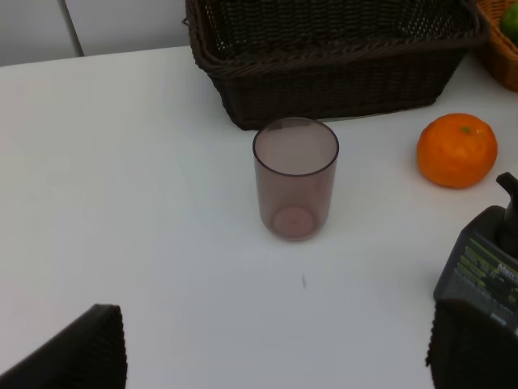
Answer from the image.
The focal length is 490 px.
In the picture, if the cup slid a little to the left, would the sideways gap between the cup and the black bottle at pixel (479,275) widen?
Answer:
yes
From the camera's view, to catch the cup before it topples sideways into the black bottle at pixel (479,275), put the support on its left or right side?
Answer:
right
